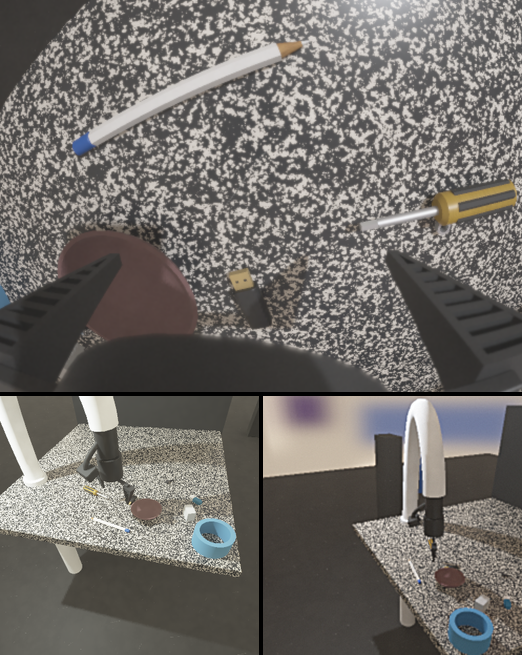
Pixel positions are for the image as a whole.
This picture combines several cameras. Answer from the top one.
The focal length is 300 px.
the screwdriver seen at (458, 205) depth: 15 cm
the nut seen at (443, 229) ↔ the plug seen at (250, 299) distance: 13 cm
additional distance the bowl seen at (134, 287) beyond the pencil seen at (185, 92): 5 cm
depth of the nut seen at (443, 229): 17 cm
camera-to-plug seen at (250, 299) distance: 18 cm
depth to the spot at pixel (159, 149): 16 cm
